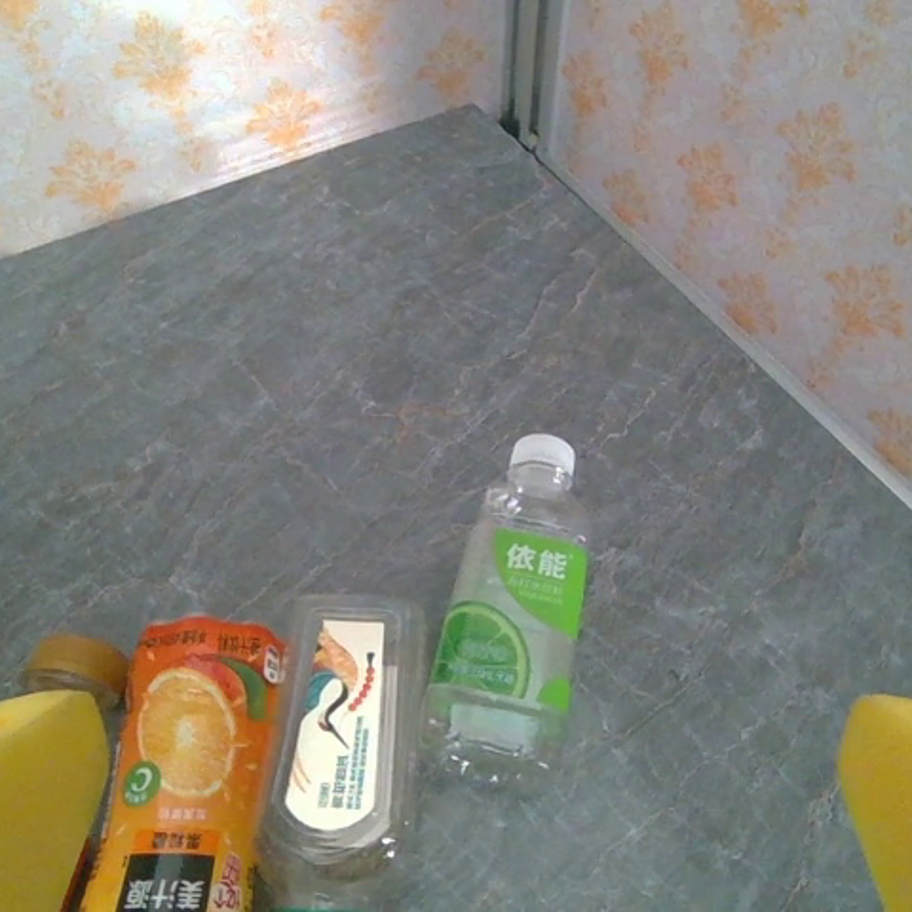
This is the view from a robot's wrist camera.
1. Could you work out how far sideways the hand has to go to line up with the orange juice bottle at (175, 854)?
4.1 inches to the left.
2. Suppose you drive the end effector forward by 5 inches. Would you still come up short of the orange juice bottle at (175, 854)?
No.
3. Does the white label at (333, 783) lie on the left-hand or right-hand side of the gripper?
Left.
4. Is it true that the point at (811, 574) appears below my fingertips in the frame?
No.
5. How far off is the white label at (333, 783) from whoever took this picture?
10.5 inches.
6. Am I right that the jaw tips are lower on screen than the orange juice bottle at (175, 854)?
No.
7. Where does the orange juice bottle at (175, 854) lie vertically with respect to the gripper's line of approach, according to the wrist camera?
6.5 inches down.
